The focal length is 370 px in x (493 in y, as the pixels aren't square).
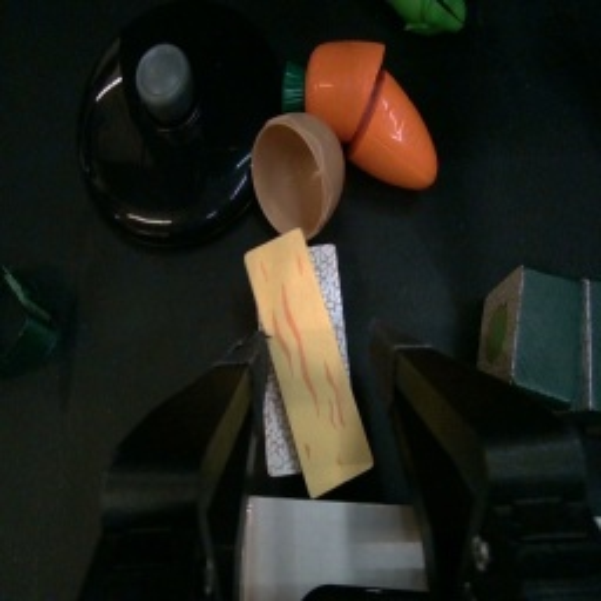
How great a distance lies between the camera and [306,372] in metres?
0.144

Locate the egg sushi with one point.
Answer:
[311, 353]

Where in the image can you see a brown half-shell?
(301, 170)

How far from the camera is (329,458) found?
0.138 metres

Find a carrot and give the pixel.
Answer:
(376, 106)

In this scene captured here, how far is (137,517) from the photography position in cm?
7.0

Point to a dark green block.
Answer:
[545, 329]

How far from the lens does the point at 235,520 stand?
0.104 metres

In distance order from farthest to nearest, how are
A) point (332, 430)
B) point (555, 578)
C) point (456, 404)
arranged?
point (332, 430) → point (456, 404) → point (555, 578)

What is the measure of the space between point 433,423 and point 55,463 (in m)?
0.181

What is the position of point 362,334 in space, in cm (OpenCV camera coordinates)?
(3.2, 1.2, 18.7)

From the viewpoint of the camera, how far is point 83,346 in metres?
0.196

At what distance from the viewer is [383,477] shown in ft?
0.547

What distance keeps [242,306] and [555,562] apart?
0.153 meters

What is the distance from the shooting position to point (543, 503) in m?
0.070

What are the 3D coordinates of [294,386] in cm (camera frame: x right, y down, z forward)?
(-0.2, 2.5, 14.4)

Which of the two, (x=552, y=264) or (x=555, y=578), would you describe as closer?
(x=555, y=578)

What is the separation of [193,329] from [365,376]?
0.296 ft

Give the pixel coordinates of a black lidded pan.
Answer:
[165, 130]

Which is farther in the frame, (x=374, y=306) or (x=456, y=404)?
(x=374, y=306)

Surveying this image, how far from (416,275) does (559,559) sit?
0.137 m

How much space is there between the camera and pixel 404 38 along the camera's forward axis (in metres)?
0.234
